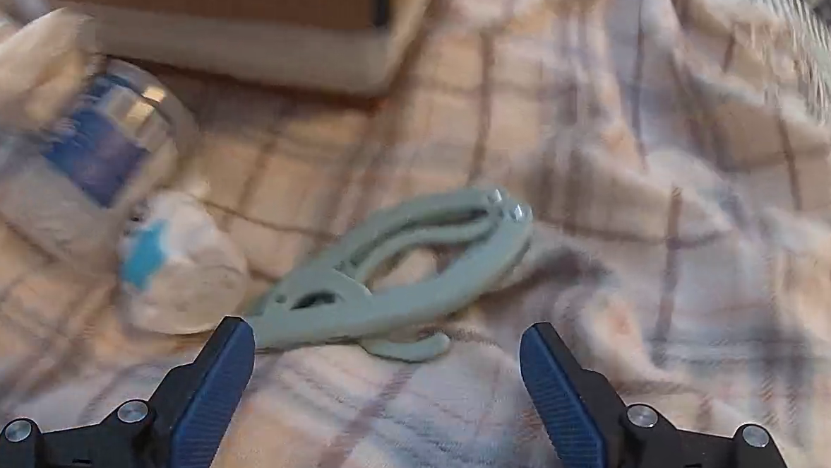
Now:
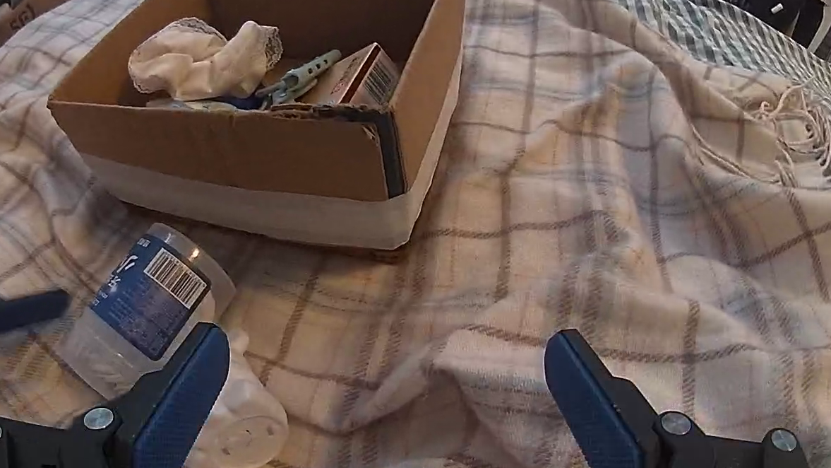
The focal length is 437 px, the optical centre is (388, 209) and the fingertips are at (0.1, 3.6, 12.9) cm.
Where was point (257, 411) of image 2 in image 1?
[216, 259]
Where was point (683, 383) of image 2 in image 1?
[665, 268]
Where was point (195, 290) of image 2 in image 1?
[156, 133]
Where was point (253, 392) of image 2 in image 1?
[213, 238]
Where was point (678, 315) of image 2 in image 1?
[660, 198]
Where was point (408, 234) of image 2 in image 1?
[384, 80]
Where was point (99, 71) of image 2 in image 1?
out of view
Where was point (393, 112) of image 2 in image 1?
out of view
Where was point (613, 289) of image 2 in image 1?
[594, 163]
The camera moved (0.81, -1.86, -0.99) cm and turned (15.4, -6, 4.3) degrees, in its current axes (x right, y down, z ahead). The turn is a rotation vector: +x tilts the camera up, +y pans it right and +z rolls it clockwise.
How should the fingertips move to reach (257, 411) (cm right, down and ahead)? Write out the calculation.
Same point in image 1: (216, 259)
Lens distortion: too large to triangulate
Estimated depth ~ 15.5 cm
Right of the camera ~ -5.2 cm
Down from the camera ~ 8.0 cm
From the fingertips = (right, down, depth) - fingertips = (-5.2, 8.0, 15.5) - (0.1, 3.6, 12.9) = (-5.3, 4.4, 2.6) cm
Between the fingers? no
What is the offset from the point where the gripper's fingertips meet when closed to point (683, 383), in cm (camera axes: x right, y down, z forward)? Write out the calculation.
Same point in image 1: (665, 268)
Lens distortion: too large to triangulate
Estimated depth ~ 13.5 cm
Right of the camera ~ 11.8 cm
Down from the camera ~ 6.9 cm
From the fingertips = (right, down, depth) - fingertips = (11.8, 6.9, 13.5) - (0.1, 3.6, 12.9) = (11.7, 3.3, 0.6) cm
Between the fingers? no
